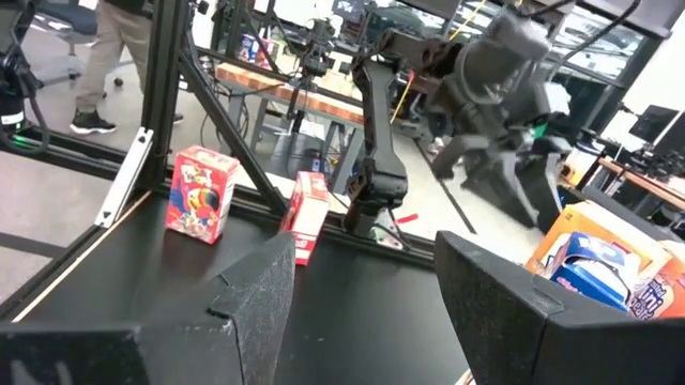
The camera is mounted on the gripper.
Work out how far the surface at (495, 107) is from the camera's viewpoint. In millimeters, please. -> ~383 millimeters.
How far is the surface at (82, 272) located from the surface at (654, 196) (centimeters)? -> ~425.5 centimeters.
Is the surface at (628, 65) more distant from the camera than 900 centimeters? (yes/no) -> No.
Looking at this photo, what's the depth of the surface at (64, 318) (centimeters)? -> ~34.2 centimeters.
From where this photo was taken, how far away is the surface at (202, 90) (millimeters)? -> ~510 millimeters.
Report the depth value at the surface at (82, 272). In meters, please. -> ~0.393 meters.
